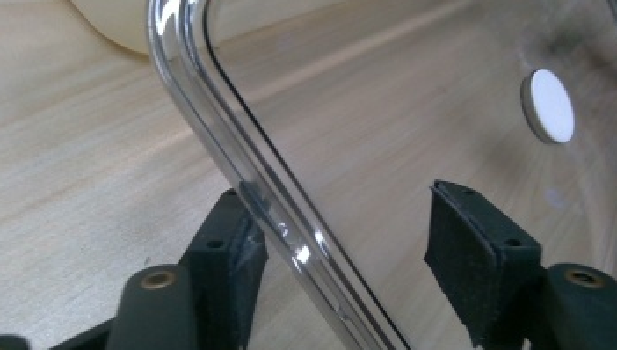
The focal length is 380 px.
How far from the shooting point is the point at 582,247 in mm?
196

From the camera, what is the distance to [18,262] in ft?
0.32

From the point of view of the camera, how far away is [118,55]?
0.460 feet

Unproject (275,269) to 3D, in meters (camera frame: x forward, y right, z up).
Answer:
(0.123, -0.011, -0.031)

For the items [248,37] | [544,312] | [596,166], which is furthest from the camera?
[596,166]

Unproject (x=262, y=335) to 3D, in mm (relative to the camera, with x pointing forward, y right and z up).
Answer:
(112, -14, -48)

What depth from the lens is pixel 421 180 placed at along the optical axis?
0.17 metres

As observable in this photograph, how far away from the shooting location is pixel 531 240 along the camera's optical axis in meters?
0.07

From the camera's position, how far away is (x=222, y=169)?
4.87 inches

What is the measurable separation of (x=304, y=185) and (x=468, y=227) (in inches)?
2.91

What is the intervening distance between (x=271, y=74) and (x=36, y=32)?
0.09 metres

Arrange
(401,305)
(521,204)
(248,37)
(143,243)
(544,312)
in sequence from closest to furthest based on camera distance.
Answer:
(544,312)
(143,243)
(401,305)
(248,37)
(521,204)

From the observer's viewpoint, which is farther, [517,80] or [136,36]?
[517,80]

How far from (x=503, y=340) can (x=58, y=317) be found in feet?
0.34

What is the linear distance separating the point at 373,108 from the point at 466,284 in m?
0.12

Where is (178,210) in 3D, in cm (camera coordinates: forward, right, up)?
(12.1, -4.1, -1.1)

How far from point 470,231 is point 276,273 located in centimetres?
6.6

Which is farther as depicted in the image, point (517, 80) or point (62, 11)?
point (517, 80)

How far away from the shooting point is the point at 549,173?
0.715 ft

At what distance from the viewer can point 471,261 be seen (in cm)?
7.9

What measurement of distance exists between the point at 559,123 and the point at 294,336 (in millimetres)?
226

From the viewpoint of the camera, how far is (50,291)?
9.7 centimetres
